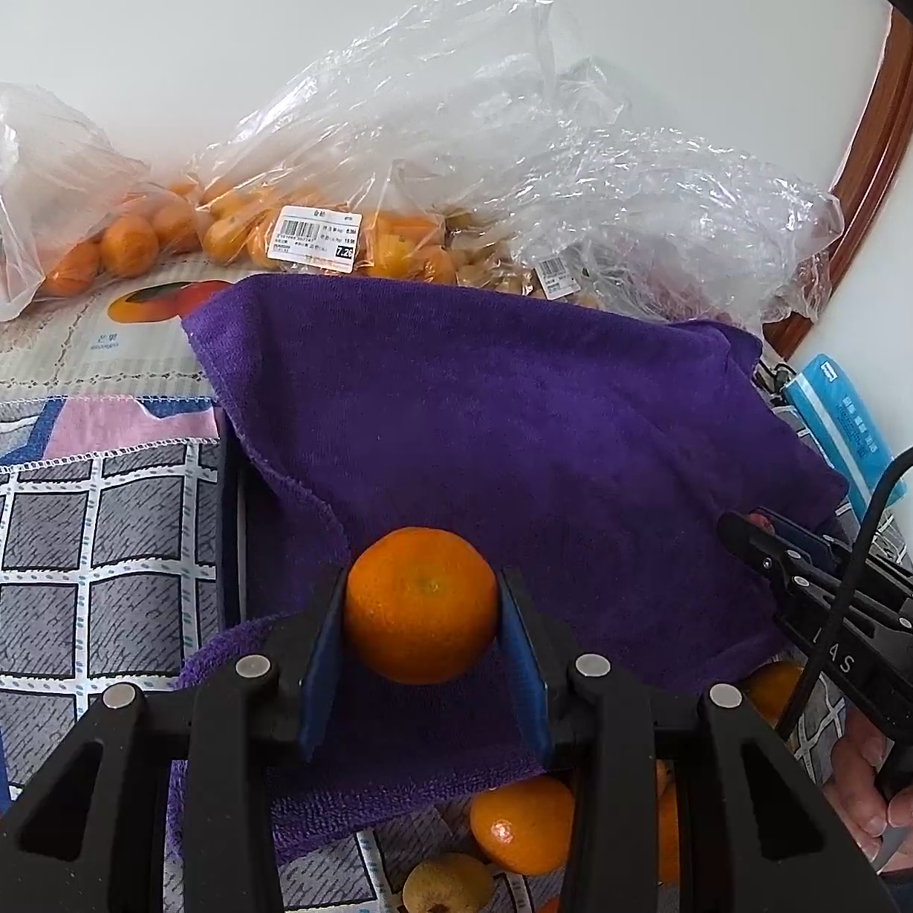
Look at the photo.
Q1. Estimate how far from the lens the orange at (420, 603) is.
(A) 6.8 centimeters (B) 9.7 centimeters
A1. B

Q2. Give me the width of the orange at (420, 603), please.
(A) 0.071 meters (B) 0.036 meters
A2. B

